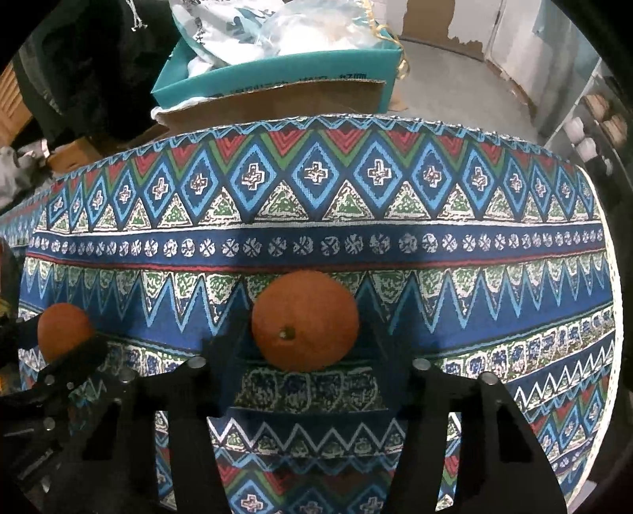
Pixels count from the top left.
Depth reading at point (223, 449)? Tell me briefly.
About 10.6 cm from the camera.
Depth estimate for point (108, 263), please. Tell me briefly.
Depth: 13.9 cm.
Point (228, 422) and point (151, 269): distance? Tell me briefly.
About 10.7 cm, straight-line.
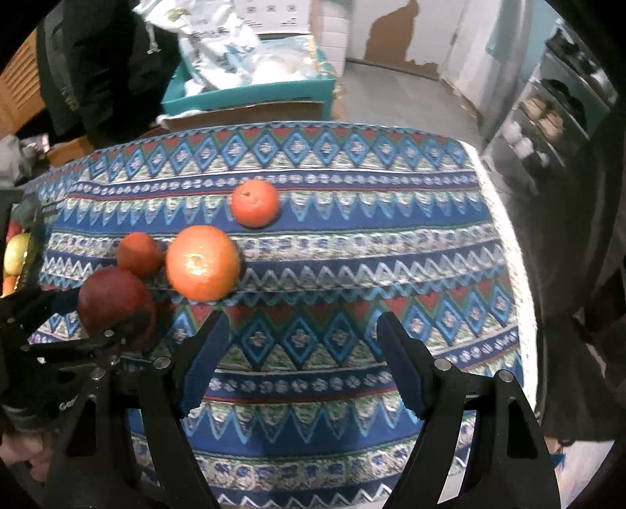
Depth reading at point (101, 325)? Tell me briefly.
About 12.2 cm from the camera.
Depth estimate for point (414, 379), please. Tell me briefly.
Depth: 7.0 cm.
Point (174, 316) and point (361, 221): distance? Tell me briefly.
About 21.0 cm, straight-line.
